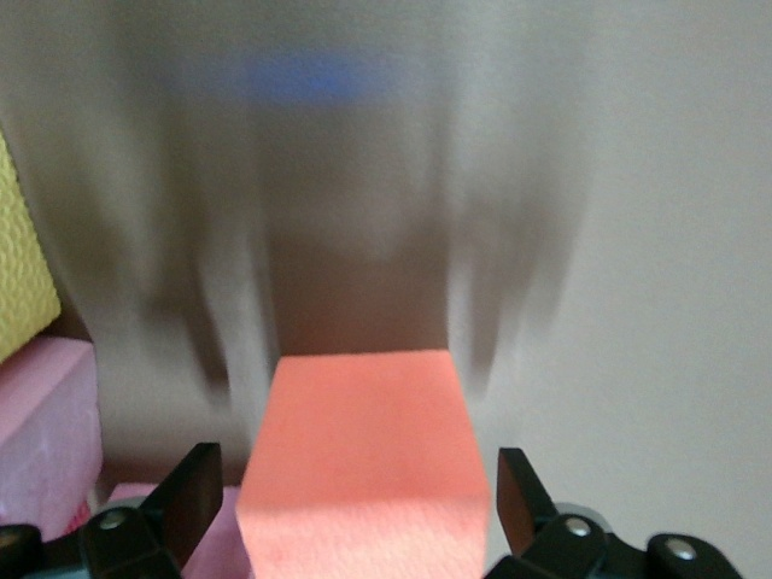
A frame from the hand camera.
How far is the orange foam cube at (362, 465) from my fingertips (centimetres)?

5

